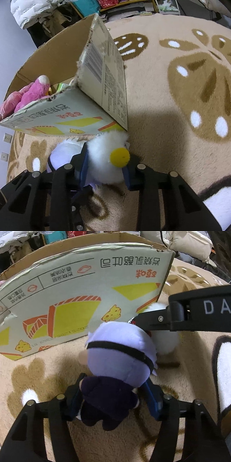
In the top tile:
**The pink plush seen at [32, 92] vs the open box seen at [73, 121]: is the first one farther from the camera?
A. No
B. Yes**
B. Yes

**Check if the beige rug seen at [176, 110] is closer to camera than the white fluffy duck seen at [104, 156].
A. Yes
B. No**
B. No

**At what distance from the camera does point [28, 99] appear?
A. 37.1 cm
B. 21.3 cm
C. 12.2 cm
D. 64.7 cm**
C. 12.2 cm

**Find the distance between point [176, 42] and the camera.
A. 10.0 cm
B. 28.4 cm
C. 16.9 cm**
C. 16.9 cm

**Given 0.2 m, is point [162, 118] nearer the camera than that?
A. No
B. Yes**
B. Yes

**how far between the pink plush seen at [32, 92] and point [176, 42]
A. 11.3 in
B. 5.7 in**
A. 11.3 in

